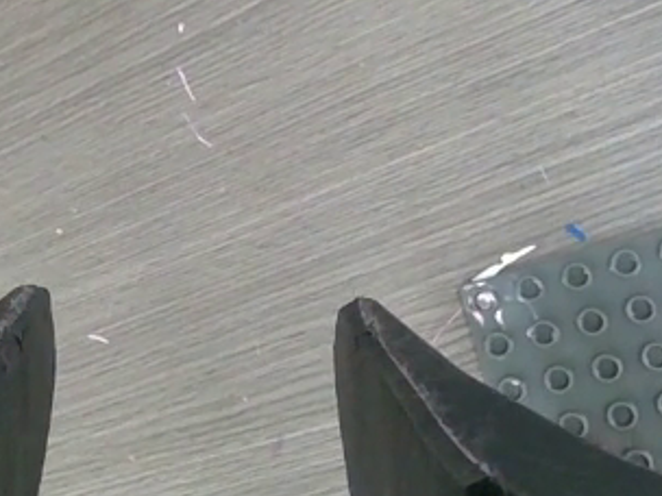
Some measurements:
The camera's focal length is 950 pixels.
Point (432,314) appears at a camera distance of 0.359 m.
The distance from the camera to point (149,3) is 0.399 m.
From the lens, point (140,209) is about 0.393 m away.
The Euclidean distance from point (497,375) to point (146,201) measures 0.157 m.
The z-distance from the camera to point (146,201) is 0.392 m.
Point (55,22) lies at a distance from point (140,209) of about 0.098 m.
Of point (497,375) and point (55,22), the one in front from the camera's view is point (497,375).
